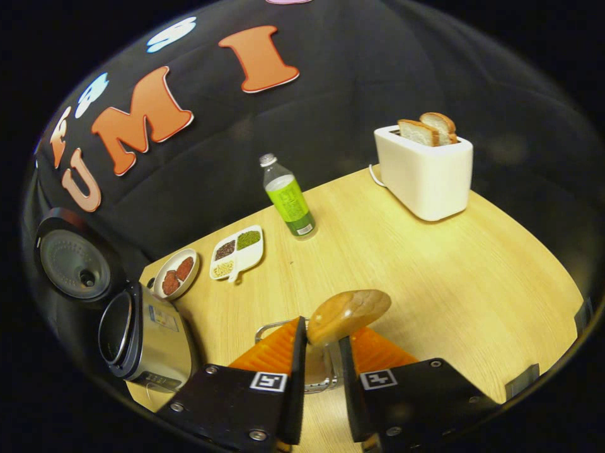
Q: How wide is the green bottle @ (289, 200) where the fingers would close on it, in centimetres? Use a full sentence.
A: For the green bottle @ (289, 200), the width is 6.3 cm.
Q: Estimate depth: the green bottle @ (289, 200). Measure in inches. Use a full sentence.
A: The camera is separated from the green bottle @ (289, 200) by 15.3 in.
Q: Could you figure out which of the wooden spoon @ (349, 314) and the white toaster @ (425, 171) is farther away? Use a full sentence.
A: As for the wooden spoon @ (349, 314) and the white toaster @ (425, 171), the farther away is the white toaster.
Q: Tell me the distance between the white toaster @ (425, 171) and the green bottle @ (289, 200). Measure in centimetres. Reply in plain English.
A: Straight-line distance, the white toaster @ (425, 171) to the green bottle @ (289, 200): 25.7 cm.
